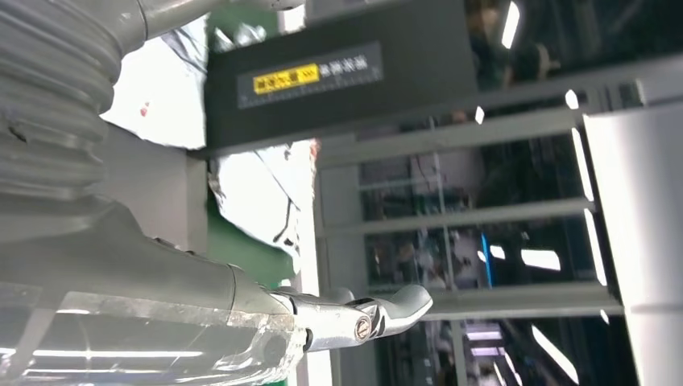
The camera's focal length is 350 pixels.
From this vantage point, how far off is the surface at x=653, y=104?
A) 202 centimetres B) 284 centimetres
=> A
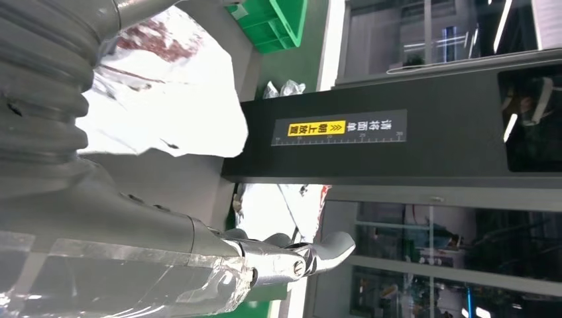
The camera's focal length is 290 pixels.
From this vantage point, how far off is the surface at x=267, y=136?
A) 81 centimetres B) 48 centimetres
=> B
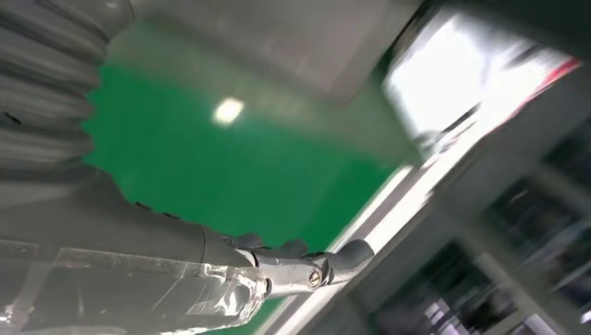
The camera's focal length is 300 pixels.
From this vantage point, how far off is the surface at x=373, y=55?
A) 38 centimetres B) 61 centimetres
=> A
